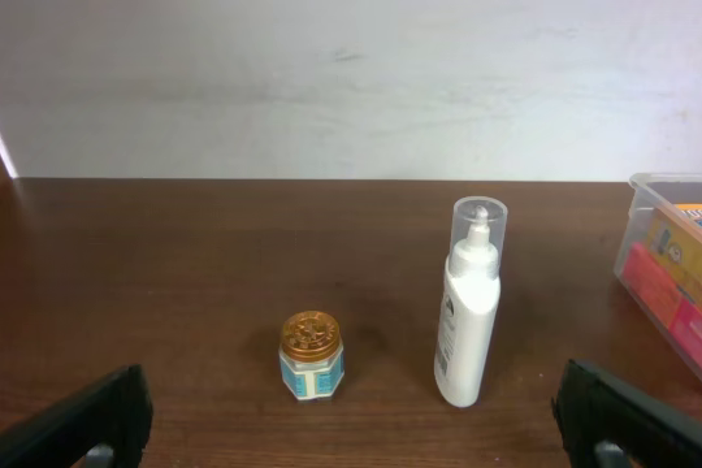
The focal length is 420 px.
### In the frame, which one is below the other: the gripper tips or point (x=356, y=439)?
point (x=356, y=439)

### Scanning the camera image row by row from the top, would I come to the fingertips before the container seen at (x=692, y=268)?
no

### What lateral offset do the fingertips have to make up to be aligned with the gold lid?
3.0 centimeters to the left

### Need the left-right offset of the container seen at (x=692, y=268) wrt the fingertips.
25.2 centimeters to the right

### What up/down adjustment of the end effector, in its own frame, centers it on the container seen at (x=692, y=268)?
8.9 centimeters down

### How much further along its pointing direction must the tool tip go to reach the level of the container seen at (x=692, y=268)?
20.1 centimeters

